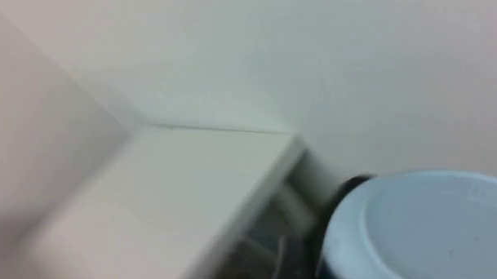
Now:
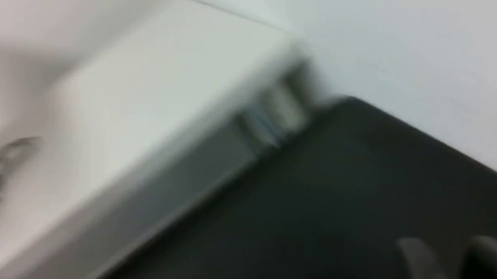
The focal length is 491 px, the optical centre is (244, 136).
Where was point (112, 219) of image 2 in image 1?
out of view
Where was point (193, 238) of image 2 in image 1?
out of view
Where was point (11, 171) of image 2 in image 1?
out of view
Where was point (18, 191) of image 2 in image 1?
out of view
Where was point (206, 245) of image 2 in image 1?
out of view
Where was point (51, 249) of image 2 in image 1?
out of view
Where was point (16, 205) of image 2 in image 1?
out of view
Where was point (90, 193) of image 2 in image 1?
out of view
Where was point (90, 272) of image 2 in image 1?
out of view
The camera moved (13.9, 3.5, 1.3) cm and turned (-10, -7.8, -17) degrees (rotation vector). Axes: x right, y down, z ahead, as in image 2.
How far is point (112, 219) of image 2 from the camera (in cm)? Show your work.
Match in image 1: out of view, so can't triangulate
Depth ≈ 76.7 cm
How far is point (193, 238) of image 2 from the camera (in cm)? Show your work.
Match in image 1: out of view, so can't triangulate
Depth ≈ 61.3 cm
